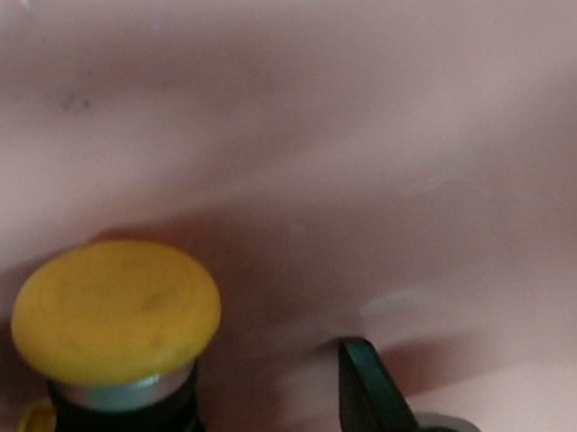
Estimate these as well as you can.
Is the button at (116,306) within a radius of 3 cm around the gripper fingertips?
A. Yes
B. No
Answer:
B
